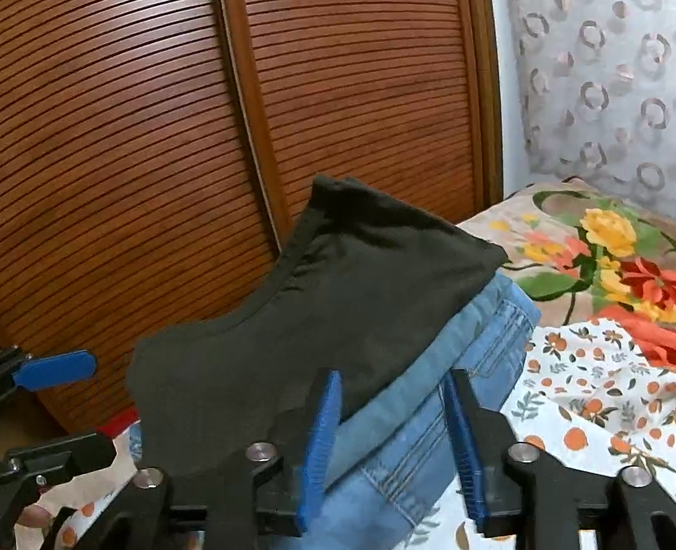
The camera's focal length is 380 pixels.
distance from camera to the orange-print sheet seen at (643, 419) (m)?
Approximately 0.407 m.

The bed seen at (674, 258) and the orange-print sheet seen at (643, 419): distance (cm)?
Approximately 62.8 cm.

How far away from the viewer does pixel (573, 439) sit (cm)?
Approximately 25.5 cm.

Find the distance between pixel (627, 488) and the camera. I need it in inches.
Approximately 2.2 in.

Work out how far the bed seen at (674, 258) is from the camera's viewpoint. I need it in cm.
Approximately 75.3 cm.

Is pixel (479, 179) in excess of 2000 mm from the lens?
Nope.

